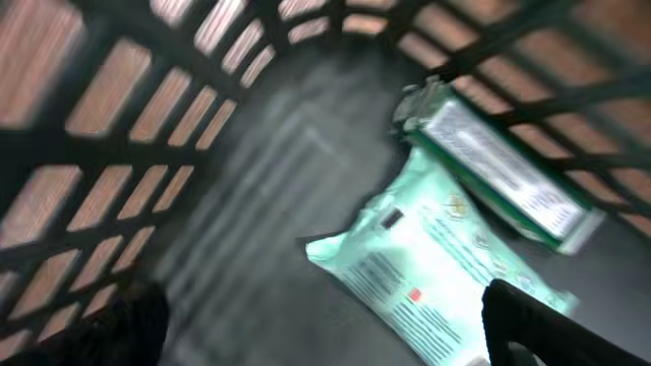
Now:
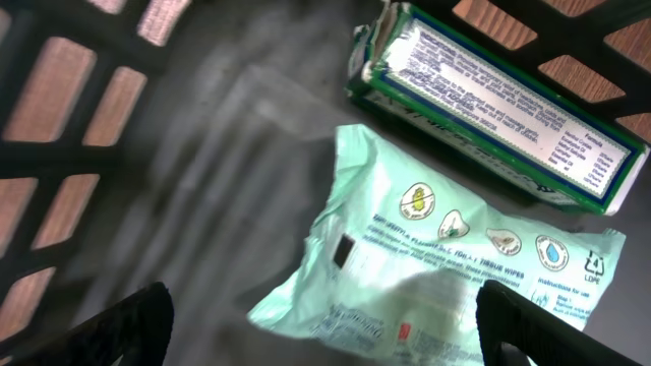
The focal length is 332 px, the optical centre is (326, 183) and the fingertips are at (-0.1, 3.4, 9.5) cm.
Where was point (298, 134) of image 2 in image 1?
[334, 153]
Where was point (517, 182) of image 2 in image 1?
[505, 218]
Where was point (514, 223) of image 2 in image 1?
[504, 249]
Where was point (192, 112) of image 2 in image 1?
[259, 129]
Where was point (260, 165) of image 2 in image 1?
[304, 171]
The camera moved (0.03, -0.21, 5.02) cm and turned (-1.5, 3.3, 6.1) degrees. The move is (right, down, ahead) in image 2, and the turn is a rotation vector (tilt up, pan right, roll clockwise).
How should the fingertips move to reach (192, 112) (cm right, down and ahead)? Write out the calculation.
Same point in image 1: (259, 129)
Lens distortion: small
With the camera's turn undone = (259, 129) rotated by (1.5, -3.3, -6.1) degrees = (233, 128)
Shift in x = 233 − 192 = 41 px
Pixels from centre = 233 − 326 = -93 px
Depth = (focal length × move right − pixels from centre × move ahead) ÷ shift = (332 × 0.03 − (-93) × 5.02) ÷ 41 = (9.96 − (-466.86)) ÷ 41 = 476.82 ÷ 41 = 11.6 cm
Right of the camera = (x − centre x) × depth ÷ focal length = (192 − 326) × 11.6 ÷ 332 = -4.7 cm
Down from the camera = (y − centre y) × depth ÷ focal length = (112 − 183) × 11.6 ÷ 332 = -2.5 cm
Offset = (right, down, depth) − fingertips = (-4.7, -2.5, 11.6) − (-0.1, 3.4, 9.5) = (-4.6, -5.9, 2.1) cm
Between the fingers? no
